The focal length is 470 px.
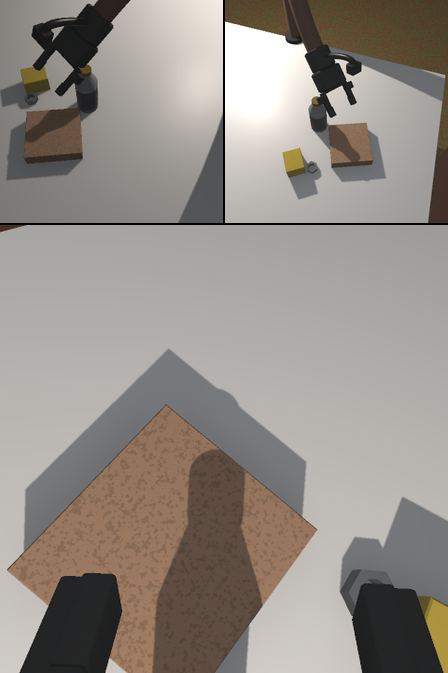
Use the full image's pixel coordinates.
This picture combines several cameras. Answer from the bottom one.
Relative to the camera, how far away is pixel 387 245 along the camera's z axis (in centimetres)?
42.9

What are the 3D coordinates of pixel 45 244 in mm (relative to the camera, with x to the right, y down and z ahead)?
(-140, -161, 378)

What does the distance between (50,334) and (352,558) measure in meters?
0.280

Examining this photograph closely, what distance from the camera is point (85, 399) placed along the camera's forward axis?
34.8 cm

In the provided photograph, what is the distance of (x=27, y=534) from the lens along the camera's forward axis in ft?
1.041

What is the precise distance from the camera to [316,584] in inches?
13.19

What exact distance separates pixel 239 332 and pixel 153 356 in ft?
0.237

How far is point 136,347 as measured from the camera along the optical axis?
0.365m

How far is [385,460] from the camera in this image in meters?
0.369

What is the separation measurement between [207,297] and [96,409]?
5.12 inches

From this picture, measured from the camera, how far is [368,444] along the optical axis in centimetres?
37.1

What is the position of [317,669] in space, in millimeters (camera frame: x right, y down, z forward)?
(64, 151, 320)

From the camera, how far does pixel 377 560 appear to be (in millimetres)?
346

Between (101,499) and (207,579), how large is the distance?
81 mm
